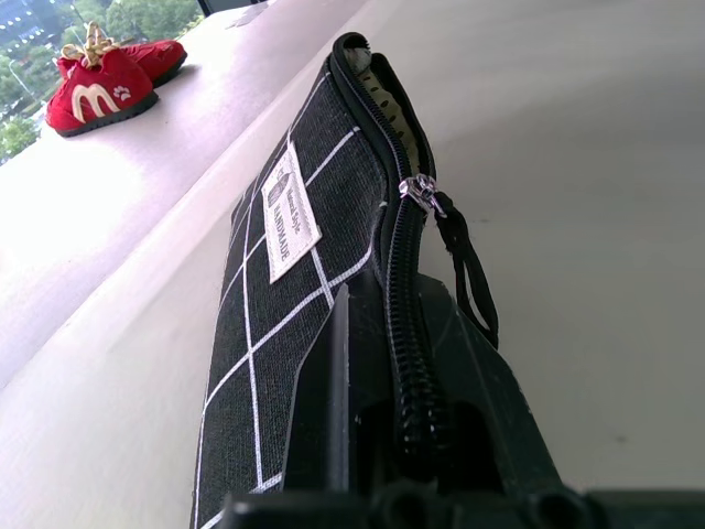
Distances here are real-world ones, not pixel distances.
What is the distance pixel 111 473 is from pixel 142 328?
0.075 metres

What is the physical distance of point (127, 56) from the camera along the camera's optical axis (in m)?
0.479

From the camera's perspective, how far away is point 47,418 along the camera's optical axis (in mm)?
200

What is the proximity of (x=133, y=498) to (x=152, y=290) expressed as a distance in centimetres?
11.6

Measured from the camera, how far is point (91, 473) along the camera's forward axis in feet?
0.561

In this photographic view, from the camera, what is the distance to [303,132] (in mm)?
172

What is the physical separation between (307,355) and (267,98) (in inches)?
14.63

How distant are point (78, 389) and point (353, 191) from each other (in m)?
0.172

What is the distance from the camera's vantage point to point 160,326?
0.221 m

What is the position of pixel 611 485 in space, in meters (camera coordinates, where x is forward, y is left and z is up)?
(0.118, -0.071, -0.060)

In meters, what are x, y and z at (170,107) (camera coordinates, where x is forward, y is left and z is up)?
(0.469, 0.194, 0.169)

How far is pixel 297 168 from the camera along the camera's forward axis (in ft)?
0.549

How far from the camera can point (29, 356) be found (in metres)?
0.236

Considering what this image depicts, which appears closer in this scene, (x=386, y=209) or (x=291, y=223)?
(x=386, y=209)

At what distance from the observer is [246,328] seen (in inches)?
6.04

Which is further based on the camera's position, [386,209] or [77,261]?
[77,261]

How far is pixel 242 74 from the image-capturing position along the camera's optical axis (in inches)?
18.57

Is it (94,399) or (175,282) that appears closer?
(94,399)

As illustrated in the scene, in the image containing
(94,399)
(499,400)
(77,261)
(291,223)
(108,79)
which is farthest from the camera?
(108,79)

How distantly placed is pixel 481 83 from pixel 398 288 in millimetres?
261

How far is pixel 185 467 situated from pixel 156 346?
69mm

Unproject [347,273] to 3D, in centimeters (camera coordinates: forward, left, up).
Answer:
(11.4, 0.1, -0.2)

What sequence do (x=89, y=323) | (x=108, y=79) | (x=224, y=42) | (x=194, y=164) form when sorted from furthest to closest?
1. (x=224, y=42)
2. (x=108, y=79)
3. (x=194, y=164)
4. (x=89, y=323)
